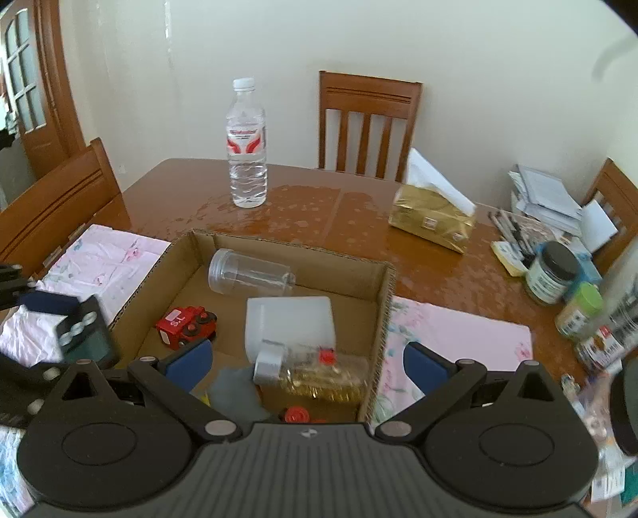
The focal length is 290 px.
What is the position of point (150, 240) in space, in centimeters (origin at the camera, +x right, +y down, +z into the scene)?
(-25.8, -5.4, 43.5)

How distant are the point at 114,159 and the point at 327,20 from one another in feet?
5.12

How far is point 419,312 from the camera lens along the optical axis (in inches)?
13.68

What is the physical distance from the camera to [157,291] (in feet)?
1.01

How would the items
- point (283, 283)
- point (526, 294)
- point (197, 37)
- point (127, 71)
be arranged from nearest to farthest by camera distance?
point (283, 283) < point (526, 294) < point (197, 37) < point (127, 71)

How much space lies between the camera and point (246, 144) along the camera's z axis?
0.42m

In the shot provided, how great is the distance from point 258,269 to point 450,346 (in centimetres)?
23.8

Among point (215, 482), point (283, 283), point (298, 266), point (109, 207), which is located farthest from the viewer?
point (109, 207)

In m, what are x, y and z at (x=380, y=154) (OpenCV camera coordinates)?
(0.282, -0.470, 1.083)

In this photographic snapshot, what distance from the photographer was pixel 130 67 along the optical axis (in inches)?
42.01

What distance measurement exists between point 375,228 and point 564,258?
31.0 centimetres

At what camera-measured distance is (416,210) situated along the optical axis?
1.391 ft

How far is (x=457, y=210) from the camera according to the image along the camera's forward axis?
1.311 ft

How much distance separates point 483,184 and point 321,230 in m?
1.03

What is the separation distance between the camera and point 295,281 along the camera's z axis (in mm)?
356

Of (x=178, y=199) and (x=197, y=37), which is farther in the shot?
(x=197, y=37)

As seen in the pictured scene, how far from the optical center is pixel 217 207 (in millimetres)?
508

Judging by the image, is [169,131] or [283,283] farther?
[169,131]

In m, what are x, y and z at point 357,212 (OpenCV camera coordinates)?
(0.083, -0.104, 0.496)

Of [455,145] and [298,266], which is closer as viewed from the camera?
[298,266]

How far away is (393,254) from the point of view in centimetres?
42.4

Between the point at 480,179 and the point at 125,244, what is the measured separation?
1.29 meters

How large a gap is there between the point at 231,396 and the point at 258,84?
1.24 meters
